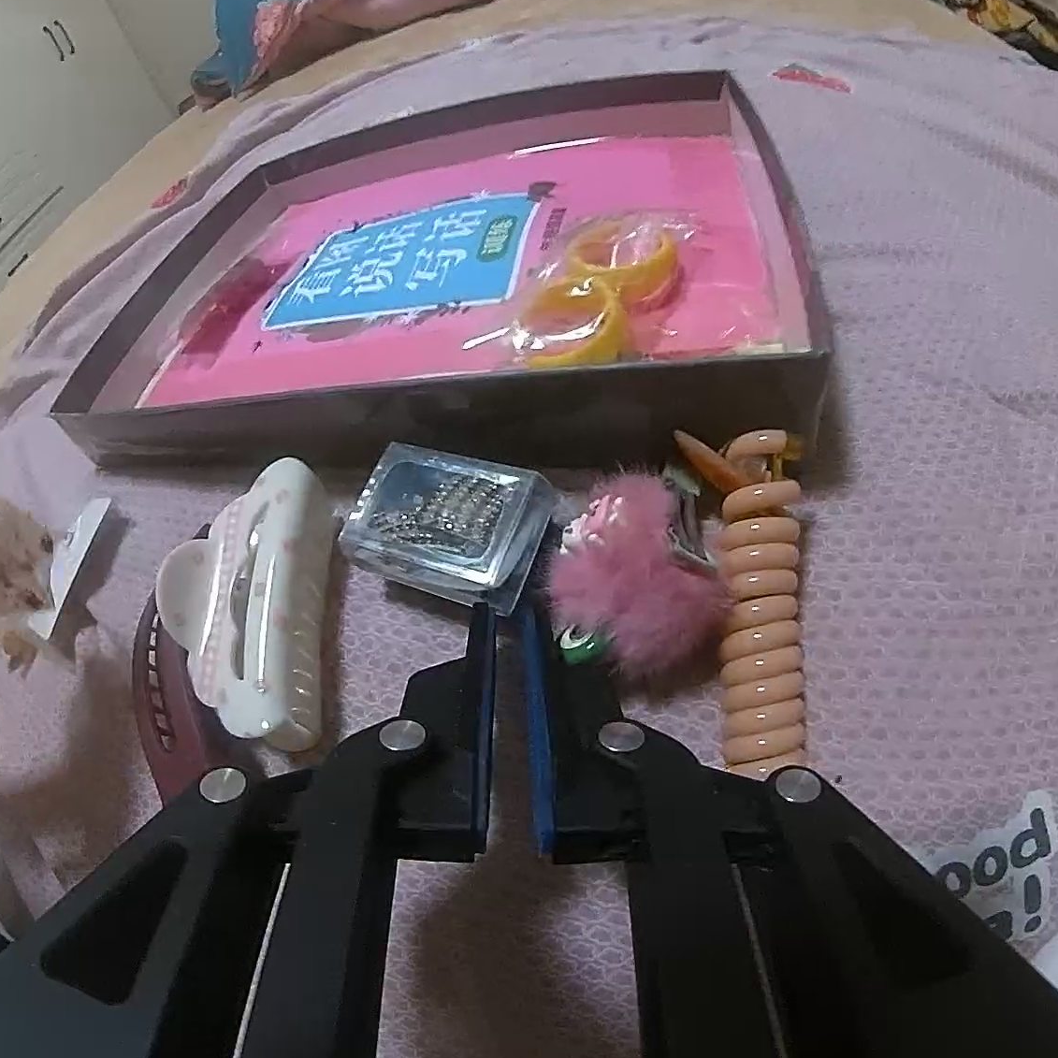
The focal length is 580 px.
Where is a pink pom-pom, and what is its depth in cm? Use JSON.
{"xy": [618, 582], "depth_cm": 10.5}
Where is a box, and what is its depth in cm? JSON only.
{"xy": [266, 340], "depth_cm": 23.8}
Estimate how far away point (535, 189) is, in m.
0.253
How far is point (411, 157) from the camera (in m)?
0.305
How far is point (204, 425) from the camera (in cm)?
17.1
